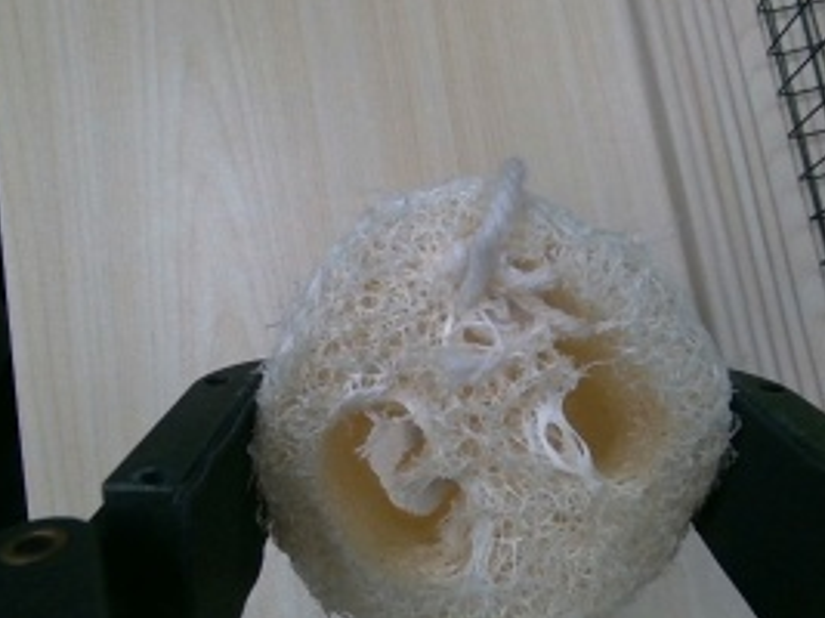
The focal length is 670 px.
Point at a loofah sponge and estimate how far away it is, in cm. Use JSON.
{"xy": [492, 437], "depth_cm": 7.1}
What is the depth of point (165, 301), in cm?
20.5
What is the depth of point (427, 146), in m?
0.205
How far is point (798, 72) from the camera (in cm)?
19.9
